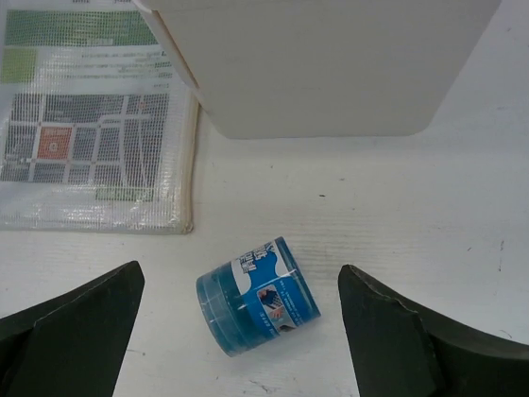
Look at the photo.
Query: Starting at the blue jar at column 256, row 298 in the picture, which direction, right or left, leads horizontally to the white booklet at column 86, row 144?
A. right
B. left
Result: B
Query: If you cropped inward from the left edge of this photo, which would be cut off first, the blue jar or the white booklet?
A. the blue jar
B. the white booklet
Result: B
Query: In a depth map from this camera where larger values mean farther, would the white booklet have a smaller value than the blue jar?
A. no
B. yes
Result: A
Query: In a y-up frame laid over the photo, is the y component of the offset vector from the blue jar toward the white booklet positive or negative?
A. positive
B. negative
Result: A
